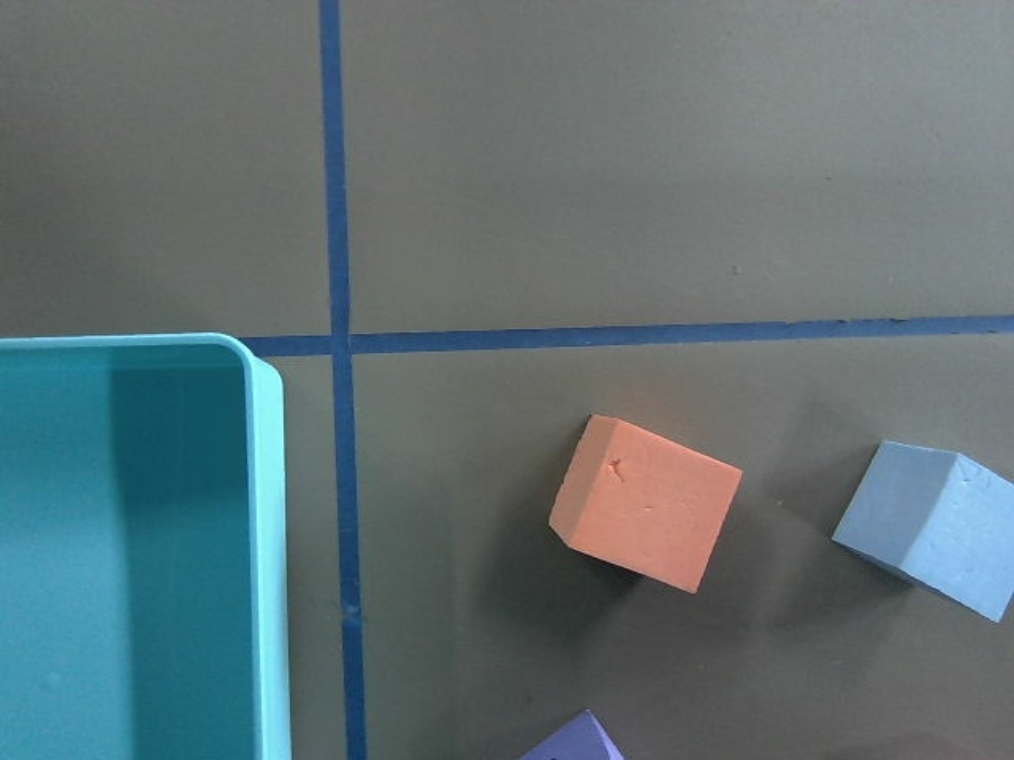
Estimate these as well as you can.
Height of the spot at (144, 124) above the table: 0 cm
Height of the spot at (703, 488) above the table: 6 cm
